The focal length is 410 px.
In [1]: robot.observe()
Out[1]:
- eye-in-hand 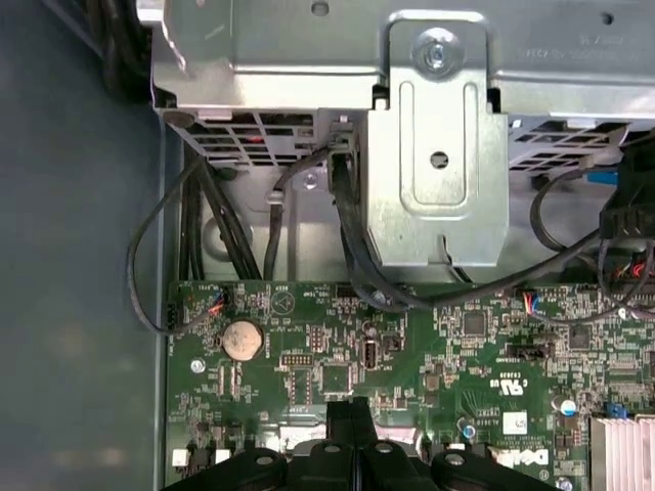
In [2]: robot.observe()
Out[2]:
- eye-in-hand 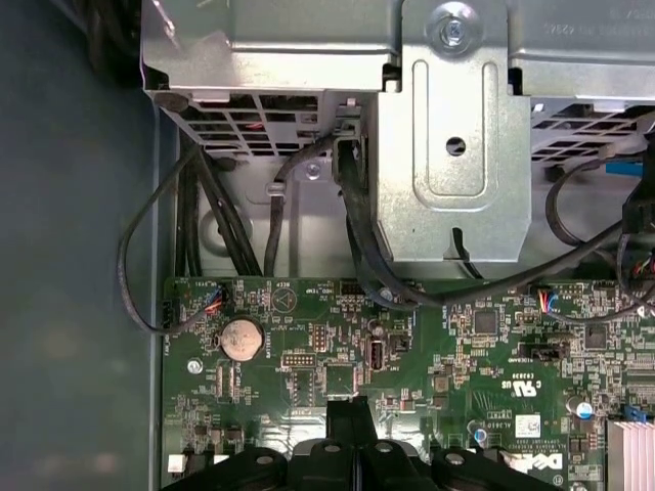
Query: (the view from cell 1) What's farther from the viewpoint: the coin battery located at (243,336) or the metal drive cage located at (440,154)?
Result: The coin battery
